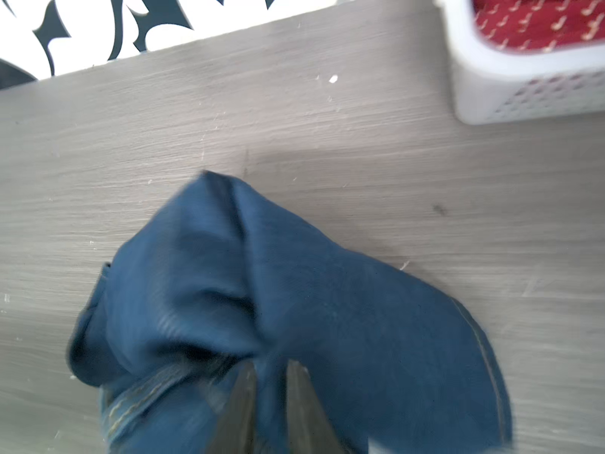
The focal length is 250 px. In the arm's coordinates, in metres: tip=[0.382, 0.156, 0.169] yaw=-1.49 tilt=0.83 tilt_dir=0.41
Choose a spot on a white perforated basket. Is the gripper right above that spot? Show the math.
White perforated basket: at (510, 79)
Going straight down, the gripper lands at: (328, 339)
Offset right in the image ≈ 0.127 m
Offset up in the image ≈ 0.138 m
Image right, in the arm's axes = (cos(yaw), sin(yaw)) = (cos(-1.49), sin(-1.49)) = (0.081, -0.997)
Image up, in the arm's axes = (-sin(yaw), cos(yaw)) = (0.997, 0.081)
Move = offset right × image right + offset up × image up = 0.127 × (0.081, -0.997) + 0.138 × (0.997, 0.081) = (0.148, -0.115) m
New position = tip + move = (0.382, 0.156) + (0.148, -0.115) = (0.530, 0.041) m
Distance to move = √(0.148² + (-0.115)²) = 0.187 m
Lined up (within 0.02 m)? 0.187 ≥ 0.02, so no
